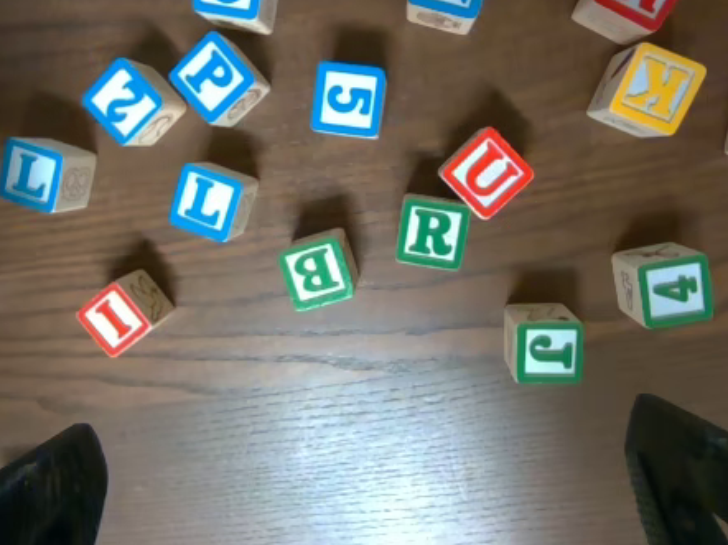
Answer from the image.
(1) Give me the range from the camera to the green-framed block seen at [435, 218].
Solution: 241 mm
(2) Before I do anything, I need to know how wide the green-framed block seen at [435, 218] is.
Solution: 30 mm
